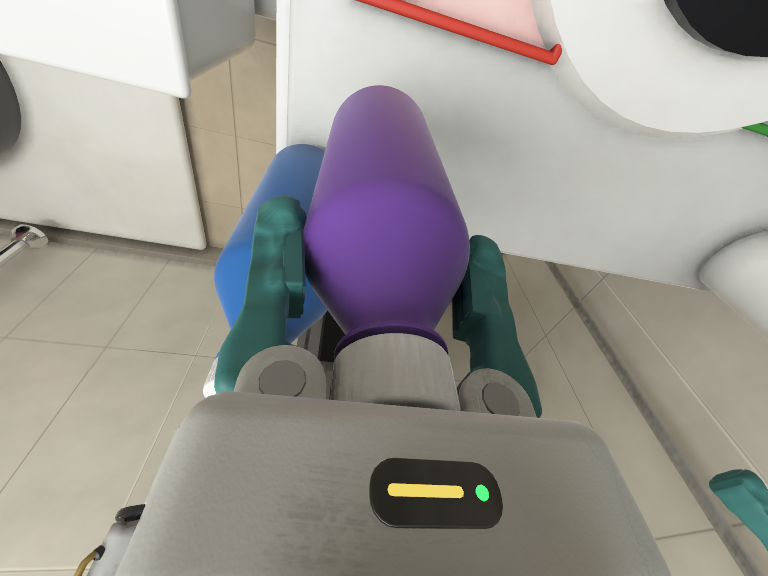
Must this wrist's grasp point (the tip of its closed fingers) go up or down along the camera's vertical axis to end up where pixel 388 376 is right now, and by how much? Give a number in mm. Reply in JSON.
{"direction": "down", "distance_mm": 36}

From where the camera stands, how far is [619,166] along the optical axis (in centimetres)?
32.7

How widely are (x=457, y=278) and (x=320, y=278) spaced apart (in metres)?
0.043

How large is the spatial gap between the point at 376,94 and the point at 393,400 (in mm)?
156

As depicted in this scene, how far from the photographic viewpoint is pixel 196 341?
1.210 metres

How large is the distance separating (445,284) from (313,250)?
0.041m

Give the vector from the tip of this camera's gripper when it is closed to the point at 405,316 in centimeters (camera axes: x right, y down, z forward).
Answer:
(0.6, 2.6, -4.5)

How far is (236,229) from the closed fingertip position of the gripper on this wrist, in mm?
130

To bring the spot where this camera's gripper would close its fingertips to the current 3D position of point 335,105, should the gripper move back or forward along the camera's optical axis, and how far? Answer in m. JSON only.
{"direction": "forward", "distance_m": 0.155}

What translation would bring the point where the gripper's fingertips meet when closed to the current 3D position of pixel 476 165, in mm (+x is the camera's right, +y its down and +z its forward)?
(96, -109, 199)

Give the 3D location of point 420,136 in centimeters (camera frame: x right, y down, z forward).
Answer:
(1.5, -6.3, 12.7)

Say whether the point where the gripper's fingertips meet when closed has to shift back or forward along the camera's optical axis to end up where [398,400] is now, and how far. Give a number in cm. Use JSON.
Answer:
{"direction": "back", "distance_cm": 6.3}

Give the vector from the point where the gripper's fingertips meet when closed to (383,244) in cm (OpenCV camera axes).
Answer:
(0.0, 0.7, -3.9)

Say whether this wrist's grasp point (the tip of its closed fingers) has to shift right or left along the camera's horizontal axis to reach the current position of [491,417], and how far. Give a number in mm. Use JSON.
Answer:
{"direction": "right", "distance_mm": 19}

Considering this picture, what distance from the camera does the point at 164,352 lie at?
3.770 feet

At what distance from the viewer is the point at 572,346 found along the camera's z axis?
1.030m

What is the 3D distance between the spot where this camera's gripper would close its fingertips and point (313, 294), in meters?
0.086

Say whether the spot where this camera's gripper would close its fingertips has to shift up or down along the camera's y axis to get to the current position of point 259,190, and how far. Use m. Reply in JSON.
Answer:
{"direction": "up", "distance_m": 0.057}

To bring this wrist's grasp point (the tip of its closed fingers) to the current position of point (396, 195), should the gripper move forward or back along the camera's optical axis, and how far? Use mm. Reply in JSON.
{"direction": "back", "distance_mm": 35}

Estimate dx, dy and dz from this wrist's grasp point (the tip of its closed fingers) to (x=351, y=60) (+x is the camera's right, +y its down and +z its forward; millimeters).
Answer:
(-27, -170, 133)
